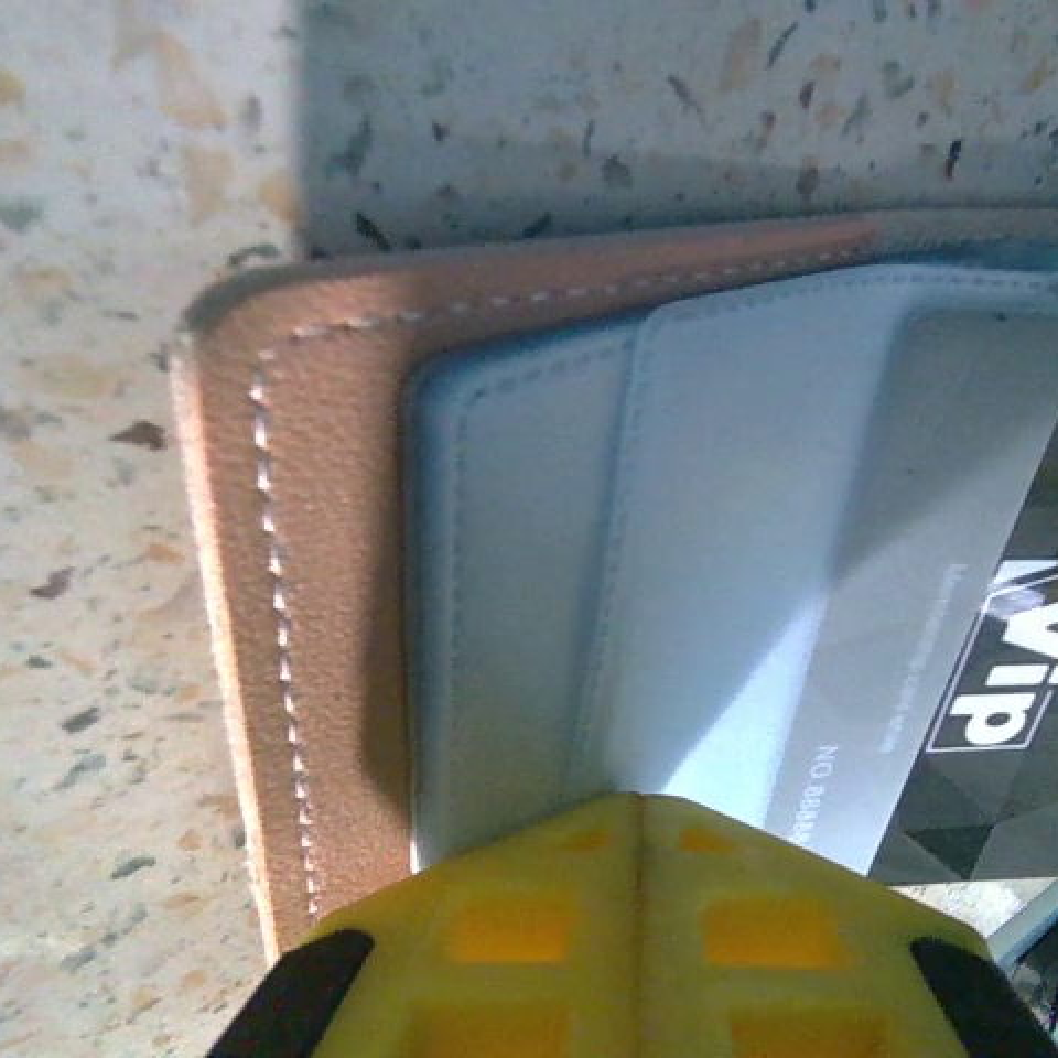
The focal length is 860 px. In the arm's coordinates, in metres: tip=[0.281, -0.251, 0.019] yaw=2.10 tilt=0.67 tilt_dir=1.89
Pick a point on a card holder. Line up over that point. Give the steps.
Card holder: at (327, 552)
Spot straight below the gripper: (589, 789)
Error right in the image ≈ -0.022 m
Error up in the image ≈ 0.047 m
Image right, in the arm's axes = (cos(yaw), sin(yaw)) = (cos(2.10), sin(2.10)) = (-0.505, 0.863)
Image up, in the arm's axes = (-sin(yaw), cos(yaw)) = (-0.863, -0.505)
Move = error right × image right + error up × image up = -0.022 × (-0.505, 0.863) + 0.047 × (-0.863, -0.505) = (-0.029, -0.043) m
Goal = tip + move = (0.281, -0.251) + (-0.029, -0.043) = (0.252, -0.294) m
Distance to move = √((-0.029)² + (-0.043)²) = 0.052 m
Lined up before moving (within 0.02 m)? 0.052 ≥ 0.02, so no
